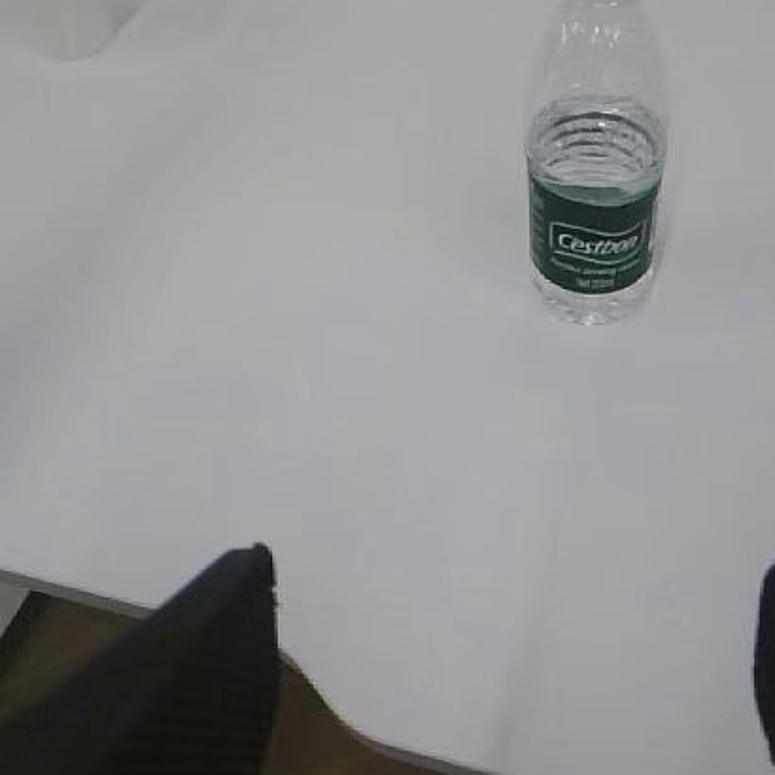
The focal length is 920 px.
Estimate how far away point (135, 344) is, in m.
0.449
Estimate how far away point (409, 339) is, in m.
0.444
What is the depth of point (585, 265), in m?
0.412
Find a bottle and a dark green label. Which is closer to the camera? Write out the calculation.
Bottle: pixel (596, 112), depth ≈ 36.5 cm
Dark green label: pixel (592, 246), depth ≈ 40.2 cm
Compare the depths: 36.5 < 40.2
Closer: bottle
